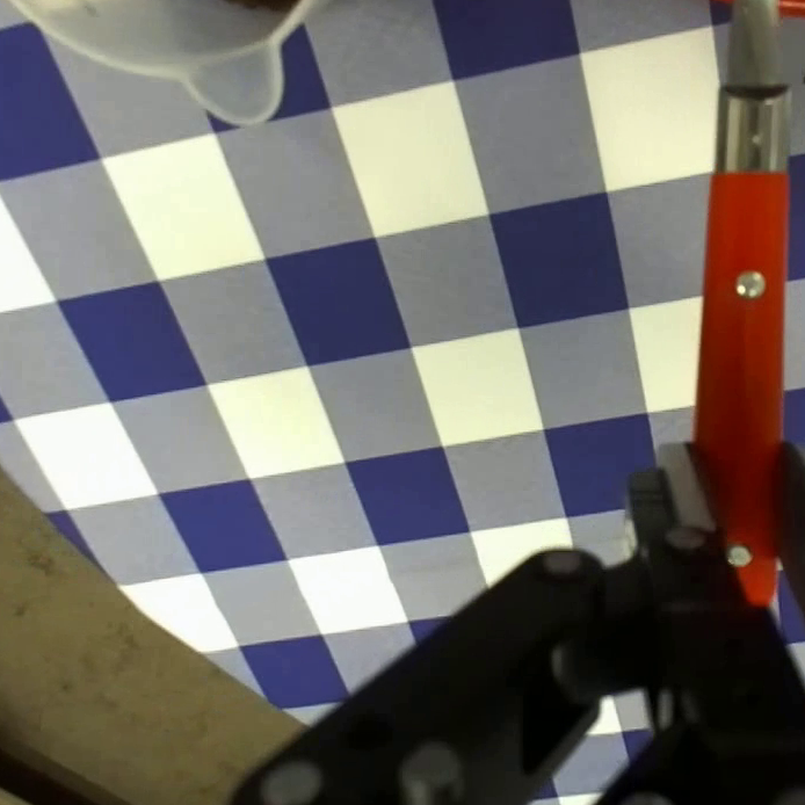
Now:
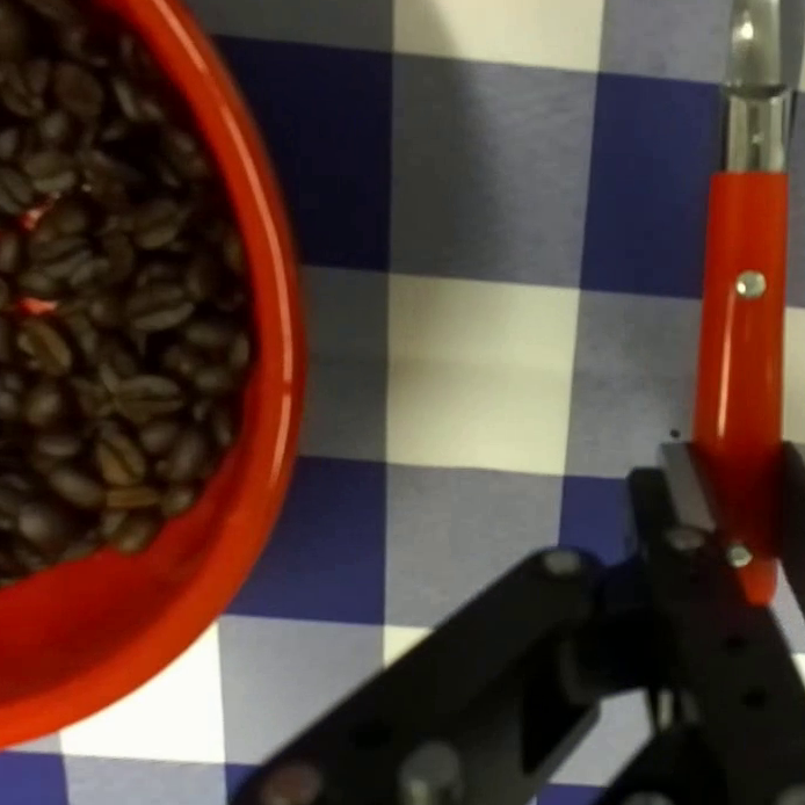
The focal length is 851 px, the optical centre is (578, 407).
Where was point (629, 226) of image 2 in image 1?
out of view
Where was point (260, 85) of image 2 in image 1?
out of view
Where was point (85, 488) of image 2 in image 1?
out of view
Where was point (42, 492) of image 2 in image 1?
out of view
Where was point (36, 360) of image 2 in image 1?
out of view
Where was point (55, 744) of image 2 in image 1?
out of view
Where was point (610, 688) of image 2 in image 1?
on the gripper
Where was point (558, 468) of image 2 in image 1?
out of view
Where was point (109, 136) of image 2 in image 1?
out of view
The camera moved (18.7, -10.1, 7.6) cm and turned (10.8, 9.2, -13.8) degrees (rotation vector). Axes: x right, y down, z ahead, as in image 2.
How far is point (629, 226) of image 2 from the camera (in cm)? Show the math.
Match in image 1: out of view, so can't triangulate
Depth ≈ 17.6 cm
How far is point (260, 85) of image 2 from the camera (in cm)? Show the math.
Match in image 1: out of view, so can't triangulate
Depth ≈ 16.7 cm
